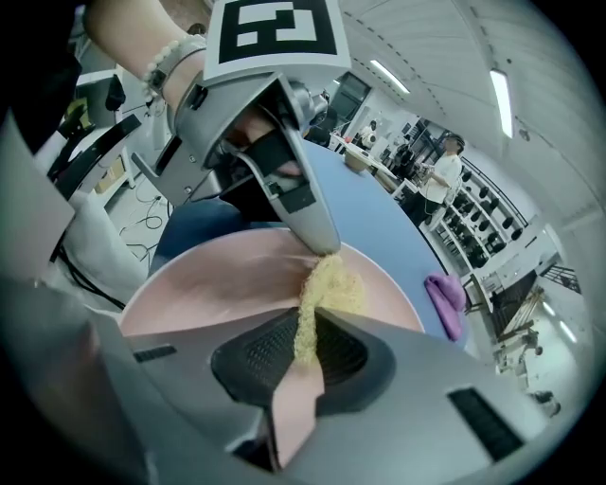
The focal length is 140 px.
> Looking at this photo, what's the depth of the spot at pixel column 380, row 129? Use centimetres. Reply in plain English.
About 335 cm from the camera.
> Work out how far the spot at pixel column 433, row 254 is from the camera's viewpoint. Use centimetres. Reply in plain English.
About 35 cm from the camera.
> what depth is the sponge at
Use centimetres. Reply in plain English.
The sponge sits about 11 cm away.
